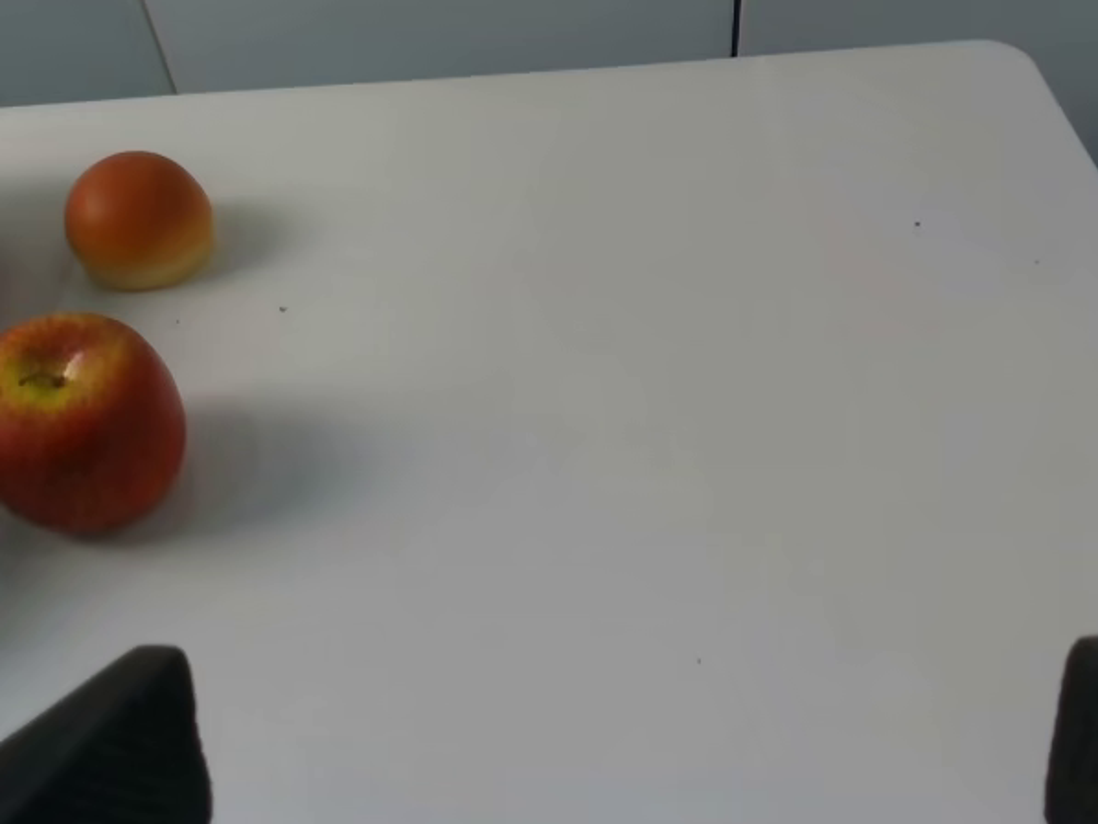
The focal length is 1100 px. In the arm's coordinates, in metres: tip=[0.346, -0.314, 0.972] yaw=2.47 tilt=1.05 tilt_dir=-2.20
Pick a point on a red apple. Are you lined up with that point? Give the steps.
Red apple: pixel (83, 422)
Where the gripper would land if lowered straight down: below the picture
Offset right in the picture ≈ -0.201 m
Offset up in the picture ≈ 0.190 m
Picture right, in the arm's axes = (cos(yaw), sin(yaw)) = (cos(2.47), sin(2.47)) = (-0.783, 0.622)
Picture up, in the arm's axes = (-sin(yaw), cos(yaw)) = (-0.622, -0.783)
Move = offset right · picture right + offset up · picture up = -0.201 · (-0.783, 0.622) + 0.190 · (-0.622, -0.783) = (0.039, -0.274) m
Goal = tip + move = (0.346, -0.314) + (0.039, -0.274) = (0.385, -0.588) m
Distance to move = √(0.039² + (-0.274)²) = 0.277 m
Lined up (within 0.02 m)? 0.277 ≥ 0.02, so no
